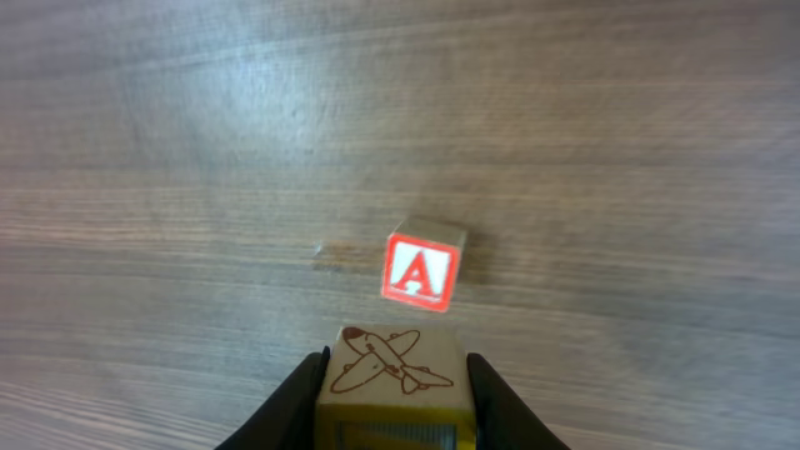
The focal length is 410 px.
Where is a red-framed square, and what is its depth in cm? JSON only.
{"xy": [393, 294], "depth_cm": 17.5}
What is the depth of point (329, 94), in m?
0.189
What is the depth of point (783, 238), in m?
0.160
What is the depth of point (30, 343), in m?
0.292
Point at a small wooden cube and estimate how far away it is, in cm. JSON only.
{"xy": [395, 404], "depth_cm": 7.5}
